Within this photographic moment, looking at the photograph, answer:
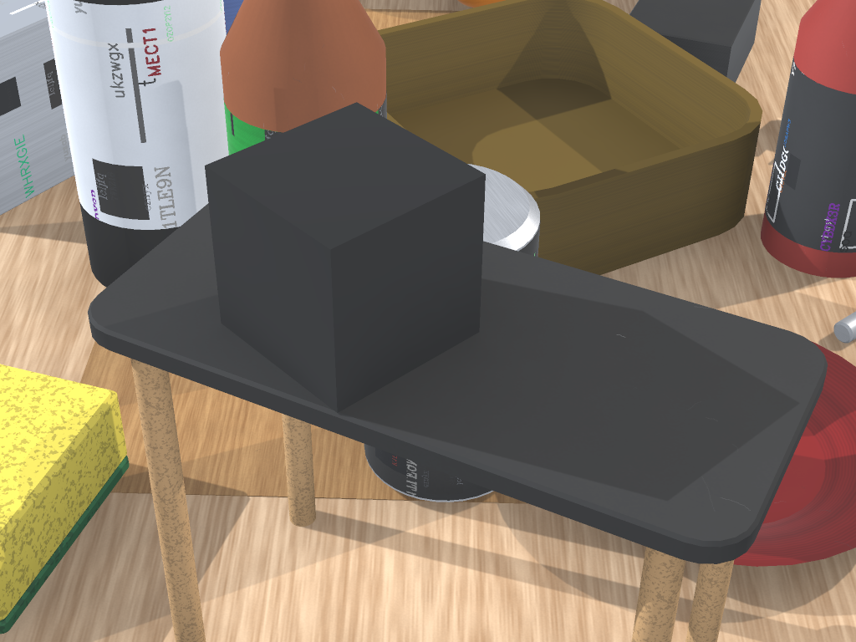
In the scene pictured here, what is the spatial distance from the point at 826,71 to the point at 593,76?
218mm

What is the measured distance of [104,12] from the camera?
0.562m

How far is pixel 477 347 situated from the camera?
388mm

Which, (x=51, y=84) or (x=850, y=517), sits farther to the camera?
(x=51, y=84)

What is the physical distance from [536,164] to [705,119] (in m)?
0.093

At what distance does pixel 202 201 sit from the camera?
62.9 cm

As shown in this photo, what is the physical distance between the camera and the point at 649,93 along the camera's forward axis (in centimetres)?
77.2

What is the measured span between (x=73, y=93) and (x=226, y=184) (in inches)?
10.46

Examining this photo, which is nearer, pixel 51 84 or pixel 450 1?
pixel 51 84

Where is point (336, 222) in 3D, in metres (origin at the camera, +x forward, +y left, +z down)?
(0.342, 0.023, -0.025)

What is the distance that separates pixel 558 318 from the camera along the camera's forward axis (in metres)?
0.399

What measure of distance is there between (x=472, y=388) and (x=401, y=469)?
0.169 m

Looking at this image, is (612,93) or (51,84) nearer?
(51,84)

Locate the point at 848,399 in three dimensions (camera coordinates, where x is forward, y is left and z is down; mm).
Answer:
(578, -177, 33)

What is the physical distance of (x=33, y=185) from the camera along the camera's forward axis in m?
0.718

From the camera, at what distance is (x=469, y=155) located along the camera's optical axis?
75.4cm

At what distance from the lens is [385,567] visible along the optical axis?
0.519 m

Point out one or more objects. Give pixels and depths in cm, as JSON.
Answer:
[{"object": "block", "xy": [347, 251], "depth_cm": 33.8}]
